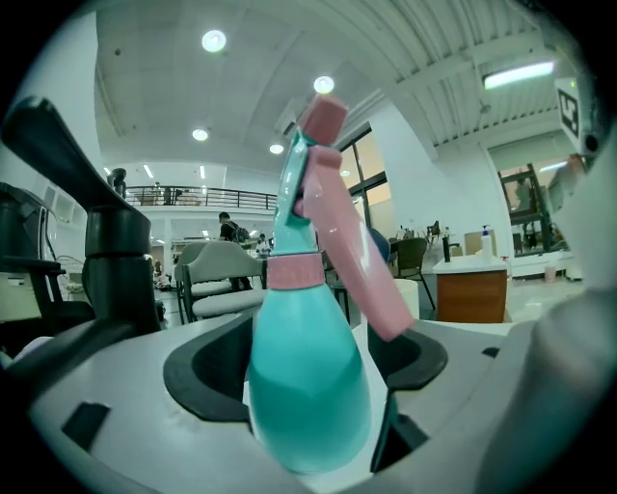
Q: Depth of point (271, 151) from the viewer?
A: Approximately 563.6 centimeters.
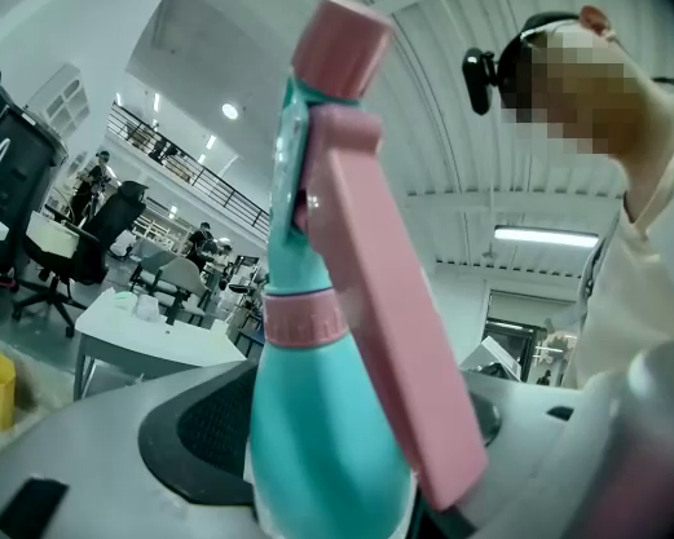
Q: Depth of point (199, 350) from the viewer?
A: Approximately 69.6 centimeters.
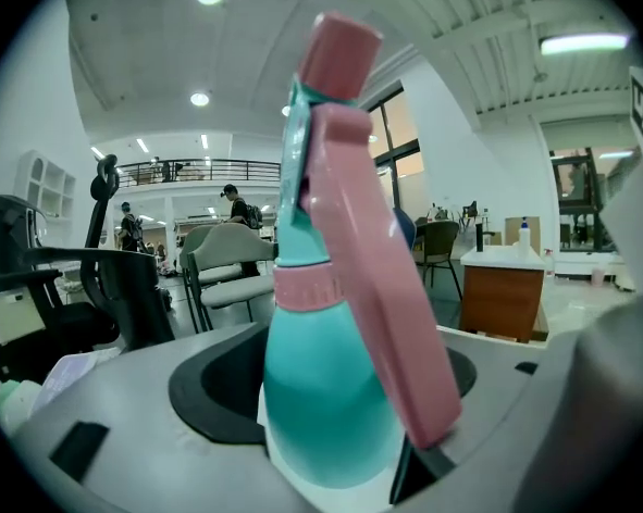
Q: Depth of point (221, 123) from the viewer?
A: Approximately 422.4 centimeters.
